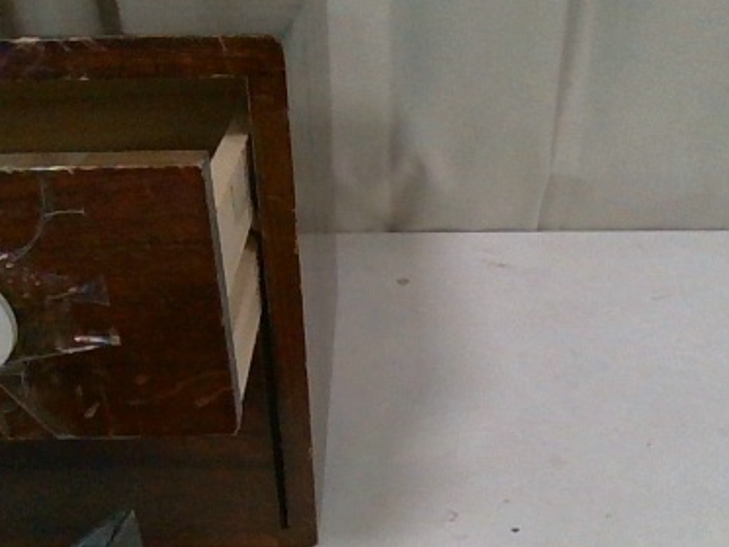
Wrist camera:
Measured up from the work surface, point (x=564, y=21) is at 17.3 centimeters.
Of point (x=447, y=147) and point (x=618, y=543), point (x=618, y=543) is lower.
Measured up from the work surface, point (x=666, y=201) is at 3.2 centimeters.
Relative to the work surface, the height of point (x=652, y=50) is 15.3 centimeters.
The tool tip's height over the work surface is 18.6 centimeters.
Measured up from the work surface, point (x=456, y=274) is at 0.0 centimeters.
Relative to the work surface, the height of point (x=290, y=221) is 16.0 centimeters.
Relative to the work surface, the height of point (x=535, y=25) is 16.9 centimeters.
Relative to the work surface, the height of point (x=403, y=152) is 7.3 centimeters.
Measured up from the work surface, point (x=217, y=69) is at 20.8 centimeters.
